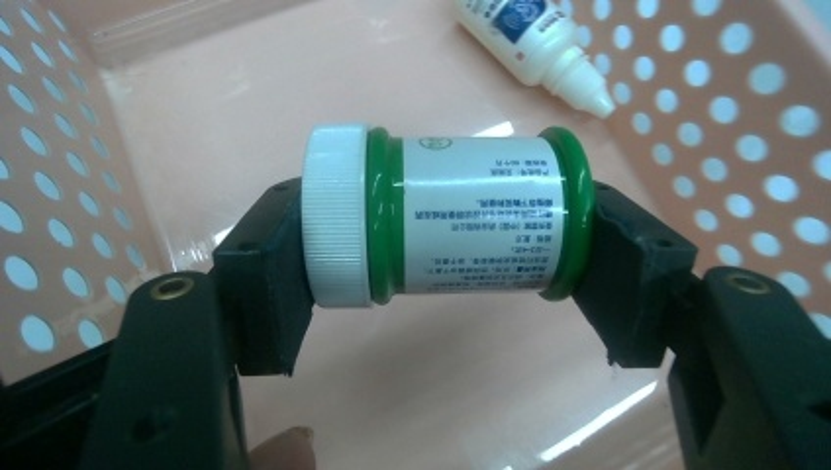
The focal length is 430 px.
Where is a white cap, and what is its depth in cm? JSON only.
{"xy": [334, 192], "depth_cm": 8.6}
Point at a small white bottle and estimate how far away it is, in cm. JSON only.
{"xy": [524, 28], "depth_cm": 17.0}
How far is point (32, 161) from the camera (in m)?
0.118
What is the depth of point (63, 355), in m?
0.098
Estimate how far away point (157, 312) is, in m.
0.066
